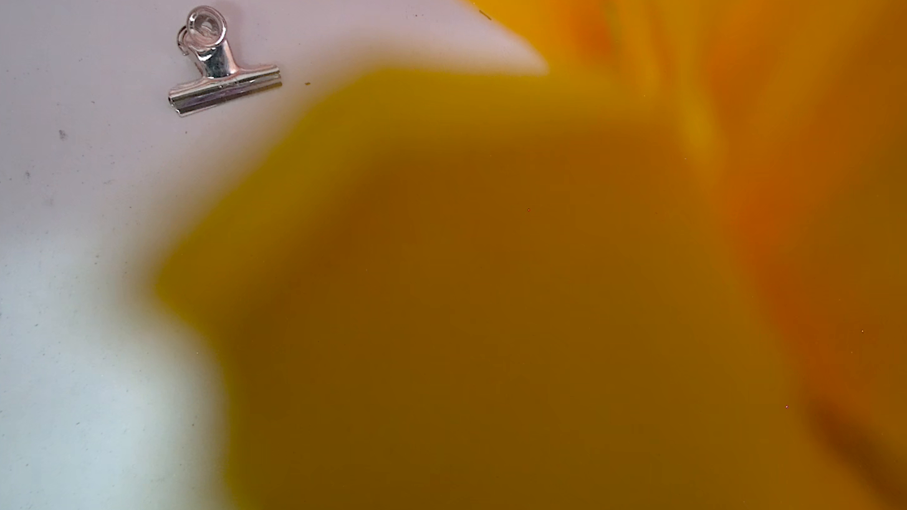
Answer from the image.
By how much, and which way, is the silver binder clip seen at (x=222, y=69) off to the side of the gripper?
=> Left by 190 millimetres
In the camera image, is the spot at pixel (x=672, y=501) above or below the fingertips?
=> Below
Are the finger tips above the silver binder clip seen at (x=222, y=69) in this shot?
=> No
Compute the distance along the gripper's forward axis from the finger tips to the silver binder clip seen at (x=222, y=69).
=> ~220 millimetres
